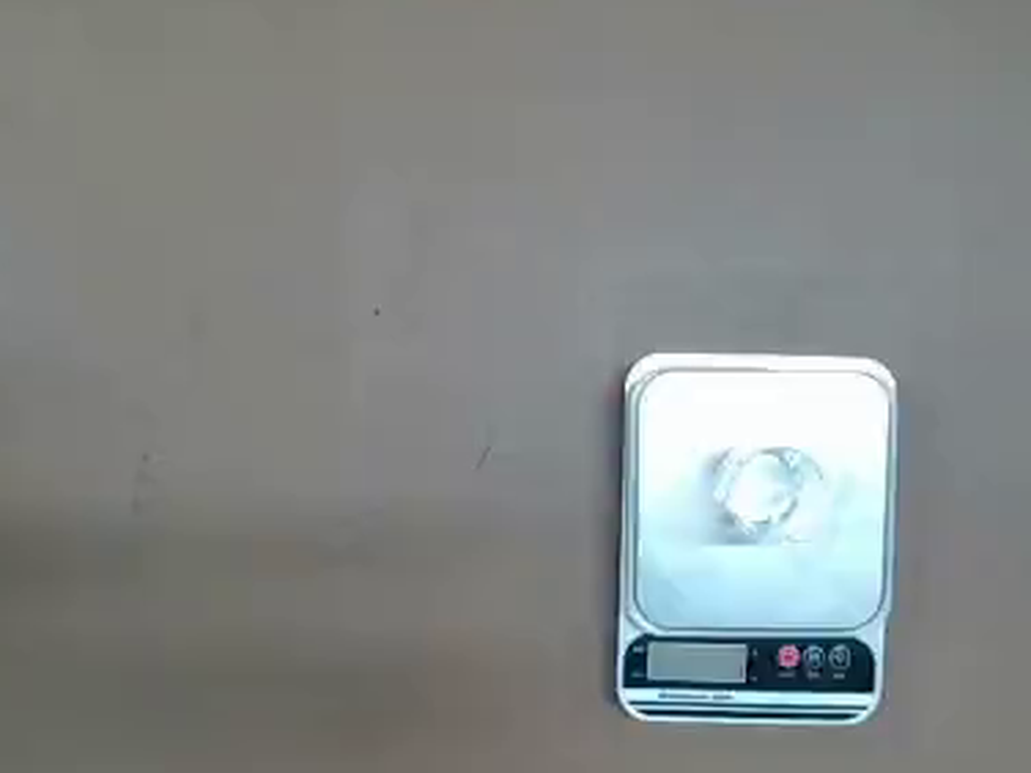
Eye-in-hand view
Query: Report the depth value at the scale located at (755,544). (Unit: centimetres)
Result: Around 56.6 centimetres.
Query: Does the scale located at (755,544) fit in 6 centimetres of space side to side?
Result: no
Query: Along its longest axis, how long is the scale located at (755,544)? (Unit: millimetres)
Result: 201 millimetres.
